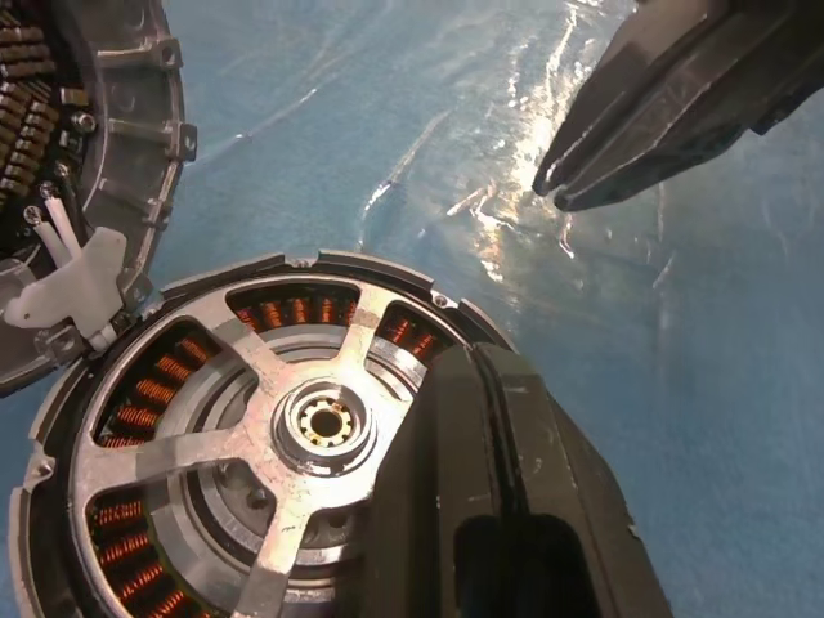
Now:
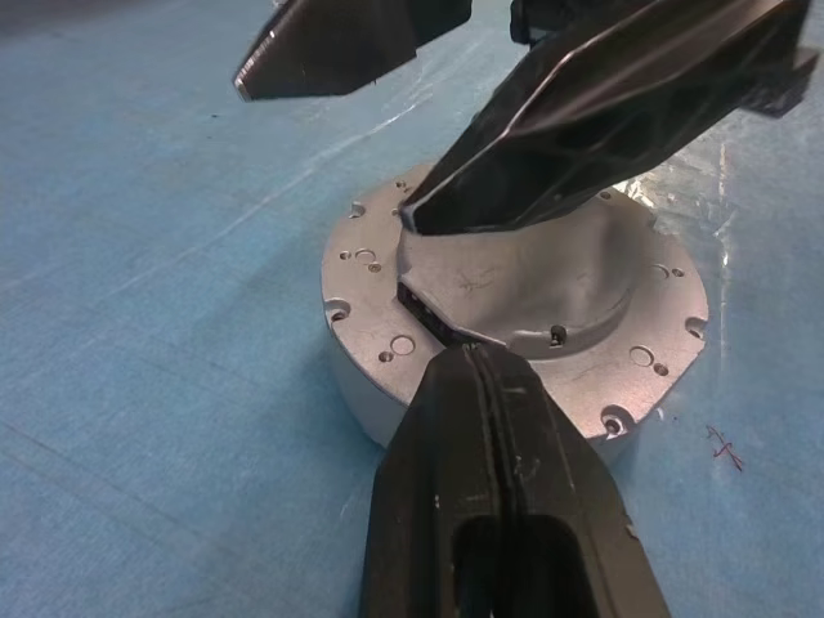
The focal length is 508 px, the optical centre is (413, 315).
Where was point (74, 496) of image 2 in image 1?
out of view
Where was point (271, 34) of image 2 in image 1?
moved
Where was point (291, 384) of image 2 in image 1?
hidden
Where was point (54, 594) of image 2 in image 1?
out of view
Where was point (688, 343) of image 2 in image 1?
hidden
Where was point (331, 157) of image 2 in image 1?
[211, 168]
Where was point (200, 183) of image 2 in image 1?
hidden
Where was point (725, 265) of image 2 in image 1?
[662, 327]
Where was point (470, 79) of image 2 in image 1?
[392, 59]
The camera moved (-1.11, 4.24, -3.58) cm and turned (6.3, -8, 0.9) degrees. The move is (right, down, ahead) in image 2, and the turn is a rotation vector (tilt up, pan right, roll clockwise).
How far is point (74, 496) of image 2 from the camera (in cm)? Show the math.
Same point in image 1: out of view, so can't triangulate
Depth by eye ≈ 12.6 cm
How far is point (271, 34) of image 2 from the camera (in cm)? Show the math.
Same point in image 1: it moved, so can't triangulate
Depth by eye ≈ 10.5 cm
